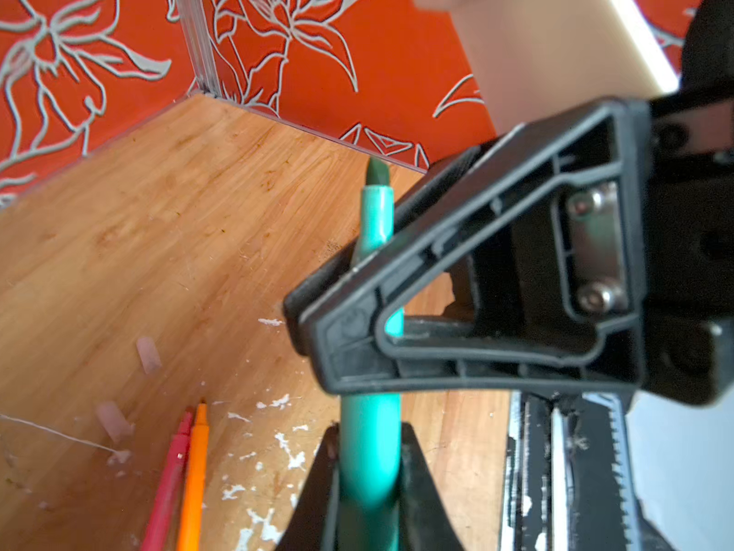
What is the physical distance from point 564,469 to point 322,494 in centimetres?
37.2

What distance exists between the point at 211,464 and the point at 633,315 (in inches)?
13.37

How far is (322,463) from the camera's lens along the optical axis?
7.4 centimetres

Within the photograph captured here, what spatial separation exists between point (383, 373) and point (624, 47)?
0.327 ft

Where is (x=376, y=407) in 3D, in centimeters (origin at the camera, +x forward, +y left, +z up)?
(7.2, -0.2, -2.8)

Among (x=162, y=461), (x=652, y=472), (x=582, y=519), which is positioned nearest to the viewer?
(x=162, y=461)

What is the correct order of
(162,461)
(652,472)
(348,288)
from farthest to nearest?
(652,472)
(162,461)
(348,288)

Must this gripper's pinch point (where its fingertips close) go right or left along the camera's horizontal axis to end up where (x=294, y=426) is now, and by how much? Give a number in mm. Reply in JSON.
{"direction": "left", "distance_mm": 72}

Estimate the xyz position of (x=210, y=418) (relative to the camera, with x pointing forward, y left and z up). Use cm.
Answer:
(31.2, 15.7, -13.4)

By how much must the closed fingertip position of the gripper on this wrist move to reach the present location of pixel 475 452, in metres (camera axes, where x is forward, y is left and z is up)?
(0.233, -0.114, -0.123)

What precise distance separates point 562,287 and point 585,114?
0.038 metres

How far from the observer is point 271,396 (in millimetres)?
332

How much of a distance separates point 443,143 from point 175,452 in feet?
2.039

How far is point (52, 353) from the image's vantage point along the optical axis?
0.326 metres

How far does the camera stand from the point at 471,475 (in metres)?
0.316

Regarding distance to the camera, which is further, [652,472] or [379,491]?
[652,472]

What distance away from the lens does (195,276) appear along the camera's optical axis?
15.72 inches

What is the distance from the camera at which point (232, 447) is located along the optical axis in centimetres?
30.1

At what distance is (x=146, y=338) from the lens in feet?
1.123

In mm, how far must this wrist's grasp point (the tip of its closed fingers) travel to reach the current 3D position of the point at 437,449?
269

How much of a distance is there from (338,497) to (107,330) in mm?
399

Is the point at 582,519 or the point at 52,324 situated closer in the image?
the point at 582,519

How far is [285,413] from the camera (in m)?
0.324

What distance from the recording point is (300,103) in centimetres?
67.3

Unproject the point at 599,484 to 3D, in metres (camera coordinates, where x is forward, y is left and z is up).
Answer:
(0.327, -0.239, -0.200)

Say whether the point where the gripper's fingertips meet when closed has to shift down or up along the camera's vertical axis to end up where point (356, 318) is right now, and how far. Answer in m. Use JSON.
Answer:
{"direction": "up", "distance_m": 0.039}

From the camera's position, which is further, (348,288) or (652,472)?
(652,472)
